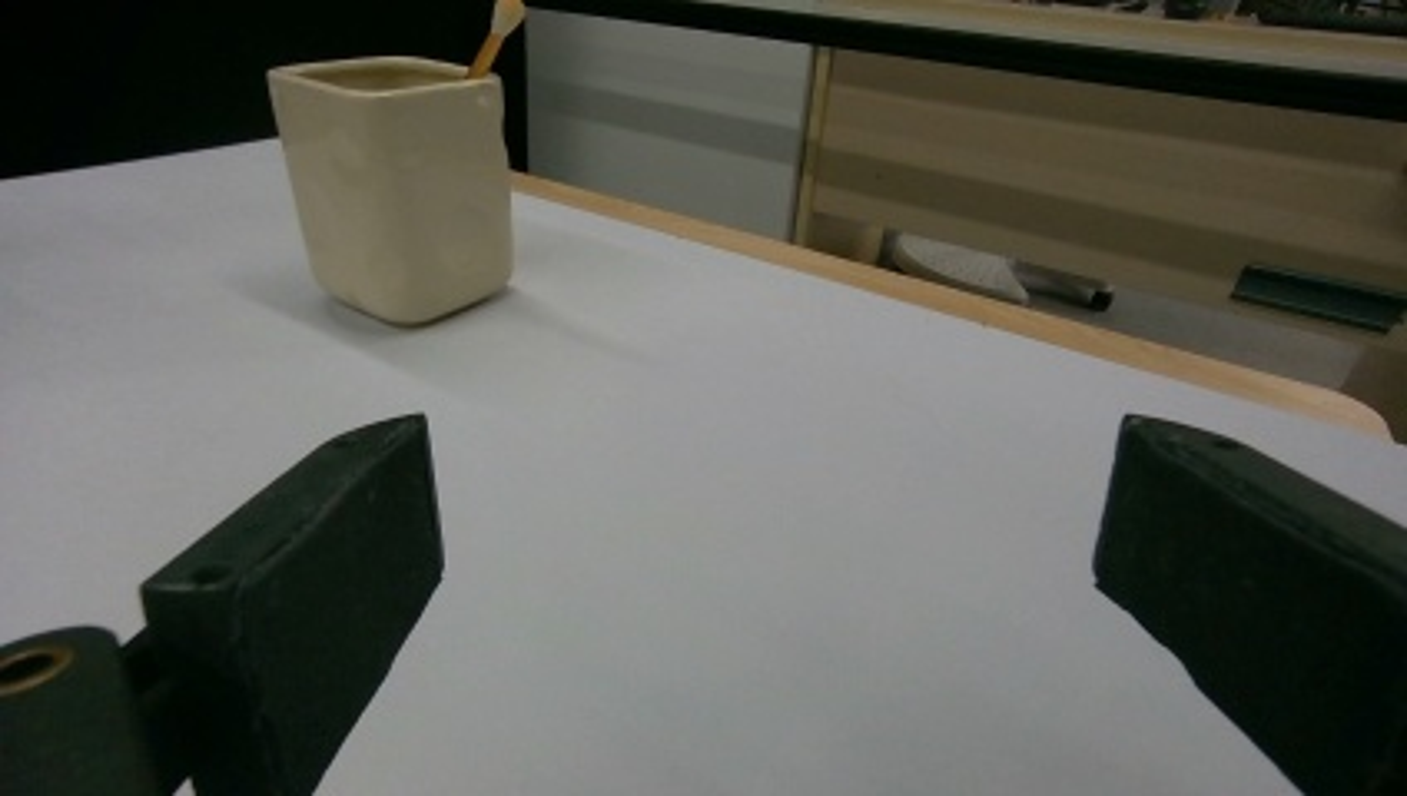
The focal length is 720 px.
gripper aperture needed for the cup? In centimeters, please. 9.4 centimetres
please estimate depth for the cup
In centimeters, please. 29.1 centimetres
